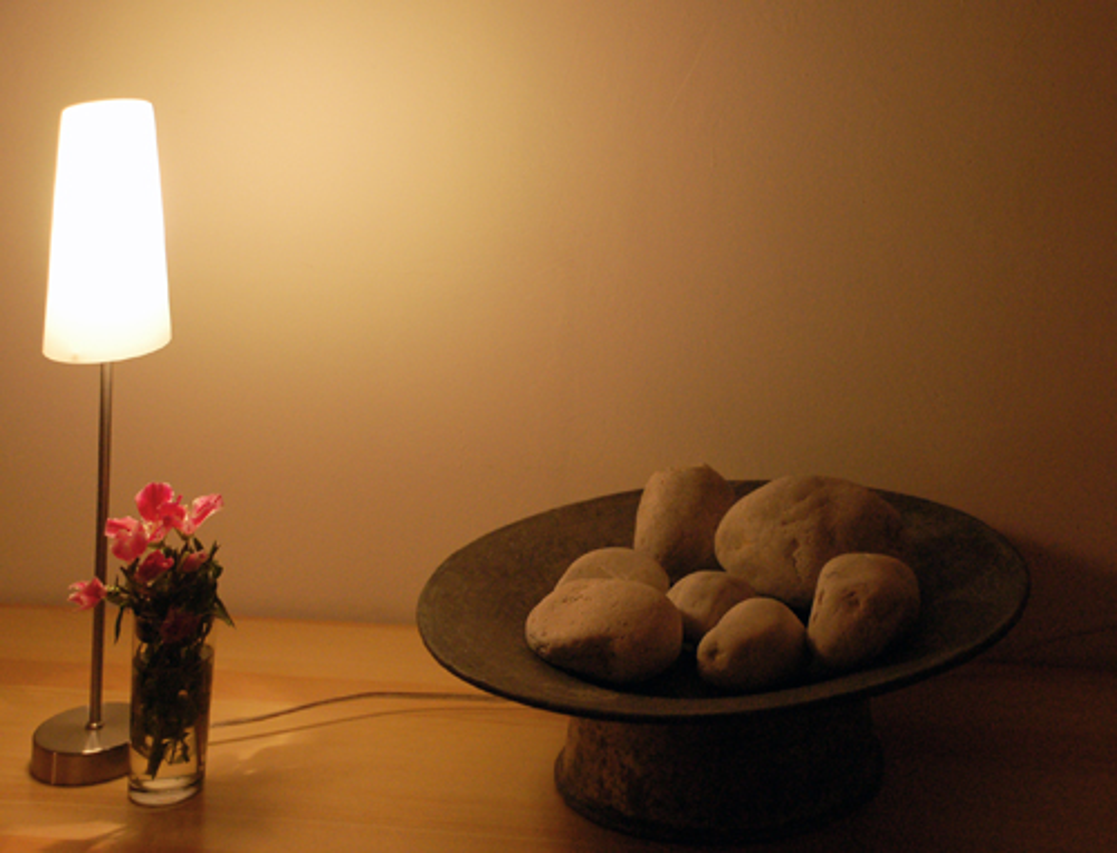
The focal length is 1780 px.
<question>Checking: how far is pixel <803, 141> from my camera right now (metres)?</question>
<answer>Relative to the camera, pixel <803, 141> sits at a depth of 1.39 metres.</answer>
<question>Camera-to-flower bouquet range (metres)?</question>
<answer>The estimated depth of the flower bouquet from the camera is 1.22 metres.</answer>
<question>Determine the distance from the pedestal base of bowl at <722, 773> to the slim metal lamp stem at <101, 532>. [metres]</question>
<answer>The distance separating the pedestal base of bowl at <722, 773> and the slim metal lamp stem at <101, 532> is roughly 0.49 metres.</answer>
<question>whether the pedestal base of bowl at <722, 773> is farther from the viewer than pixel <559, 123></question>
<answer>No</answer>
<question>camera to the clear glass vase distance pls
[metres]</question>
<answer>Looking through the camera, the clear glass vase is about 1.23 metres away.</answer>
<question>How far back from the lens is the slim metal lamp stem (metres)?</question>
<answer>The z-distance from the camera to the slim metal lamp stem is 1.30 metres.</answer>
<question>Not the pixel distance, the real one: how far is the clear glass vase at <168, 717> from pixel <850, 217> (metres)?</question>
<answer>The distance from the clear glass vase at <168, 717> to pixel <850, 217> is 0.64 metres.</answer>
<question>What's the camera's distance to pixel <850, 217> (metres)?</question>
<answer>The range from the camera to pixel <850, 217> is 1.40 metres.</answer>
